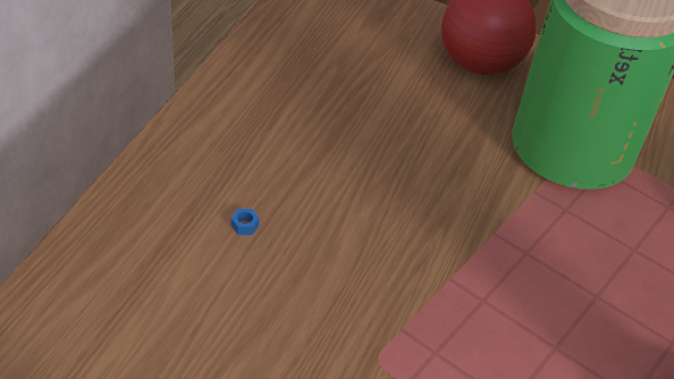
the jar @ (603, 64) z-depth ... 0.61 m.
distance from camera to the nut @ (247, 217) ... 0.64 m.
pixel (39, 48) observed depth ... 0.80 m.
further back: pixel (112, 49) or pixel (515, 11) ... Pixel (112, 49).
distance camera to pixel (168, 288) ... 0.60 m.
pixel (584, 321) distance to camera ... 0.61 m.
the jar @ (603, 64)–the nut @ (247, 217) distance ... 0.24 m.
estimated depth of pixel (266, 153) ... 0.69 m.
